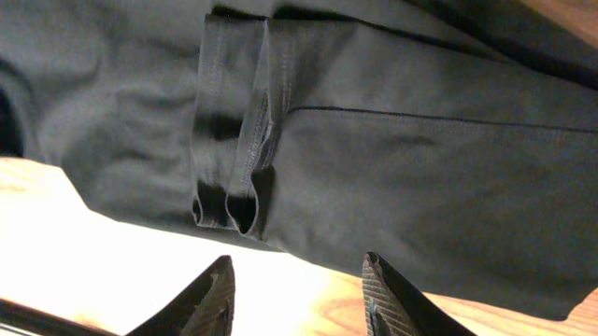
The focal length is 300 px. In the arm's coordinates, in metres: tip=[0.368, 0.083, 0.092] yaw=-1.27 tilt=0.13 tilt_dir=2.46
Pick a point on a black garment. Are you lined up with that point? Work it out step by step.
Black garment: pixel (377, 126)
Going straight down, the gripper lands at: (315, 141)
Offset right in the picture ≈ 0.035 m
Offset up in the picture ≈ 0.012 m
Picture right, in the arm's axes = (cos(yaw), sin(yaw)) = (cos(-1.27), sin(-1.27)) = (0.296, -0.955)
Picture up, in the arm's axes = (-sin(yaw), cos(yaw)) = (0.955, 0.296)
Move = offset right × picture right + offset up × picture up = 0.035 × (0.296, -0.955) + 0.012 × (0.955, 0.296) = (0.022, -0.030) m
Target = tip + move = (0.368, 0.083) + (0.022, -0.030) = (0.390, 0.053) m
Distance to move = √(0.022² + (-0.030)²) = 0.037 m
Lined up (within 0.02 m)? 0.037 ≥ 0.02, so no
